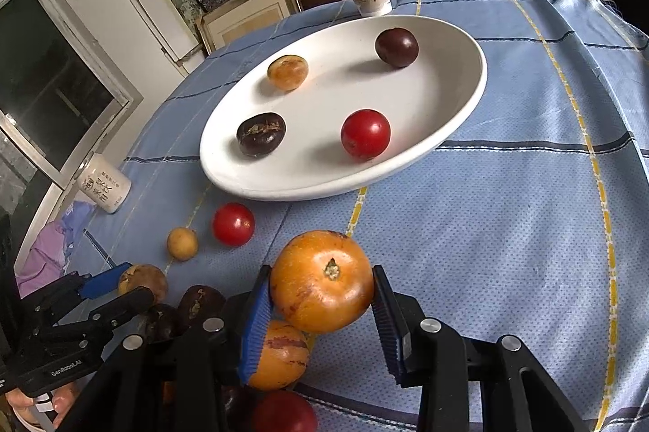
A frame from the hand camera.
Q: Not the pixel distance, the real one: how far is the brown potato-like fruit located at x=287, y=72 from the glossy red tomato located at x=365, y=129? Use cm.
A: Around 14.6 cm.
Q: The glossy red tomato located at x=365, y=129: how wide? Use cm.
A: About 3.1 cm.
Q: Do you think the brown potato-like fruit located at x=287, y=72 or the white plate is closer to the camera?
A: The white plate sits closer.
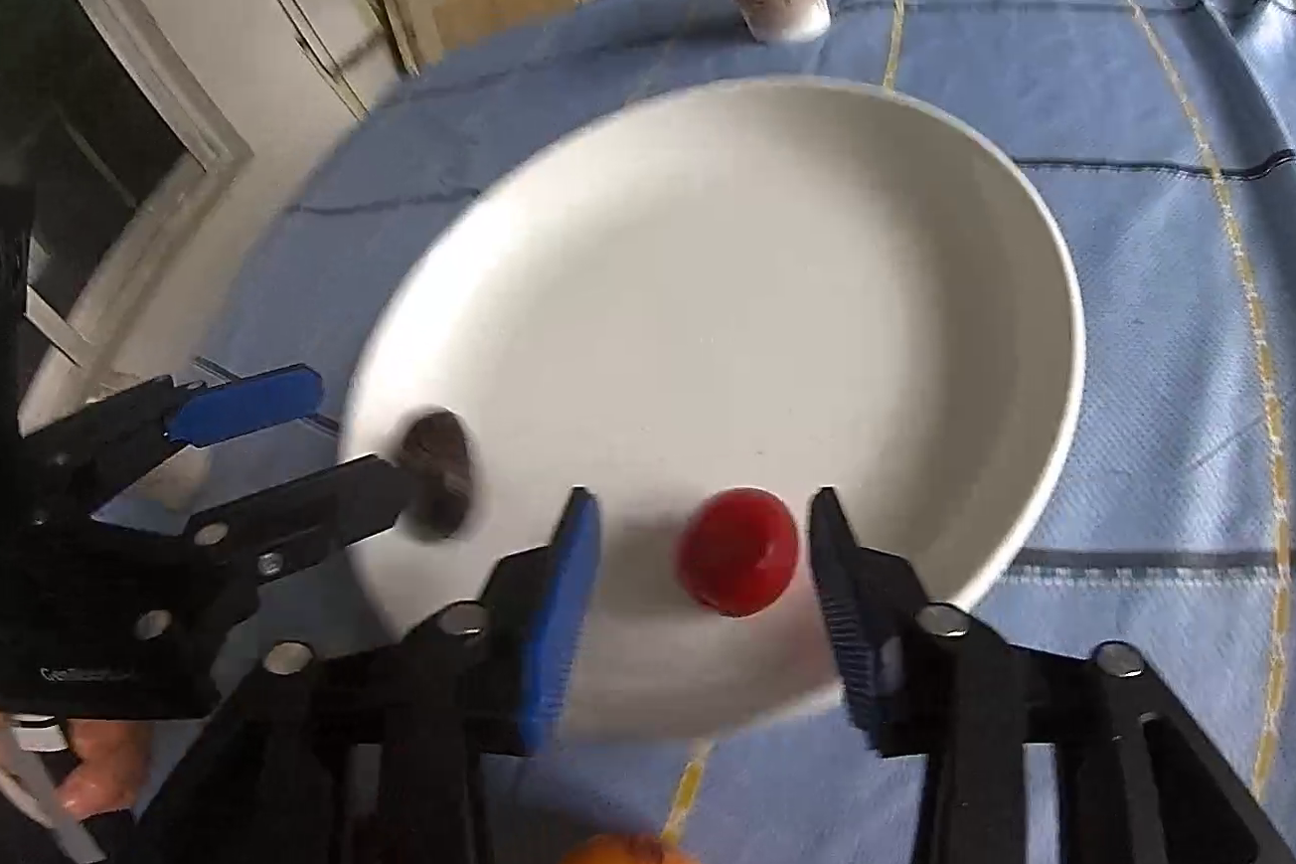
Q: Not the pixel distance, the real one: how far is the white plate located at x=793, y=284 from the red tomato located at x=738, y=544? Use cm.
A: Around 11.0 cm.
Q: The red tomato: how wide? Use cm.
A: About 2.7 cm.
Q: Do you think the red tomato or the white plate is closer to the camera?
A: The red tomato sits closer.
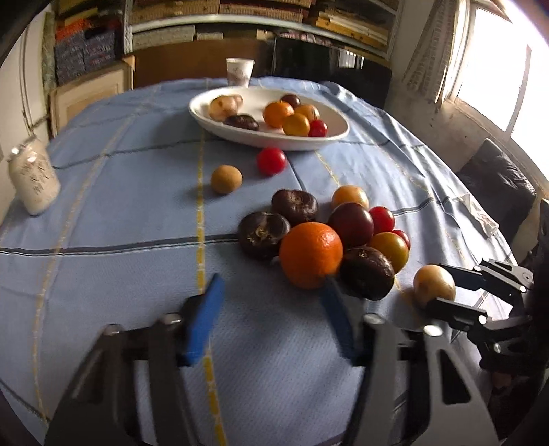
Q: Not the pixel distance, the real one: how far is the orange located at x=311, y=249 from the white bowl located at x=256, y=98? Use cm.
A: Around 37.6 cm.
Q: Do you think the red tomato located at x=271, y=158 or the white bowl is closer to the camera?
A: The red tomato sits closer.
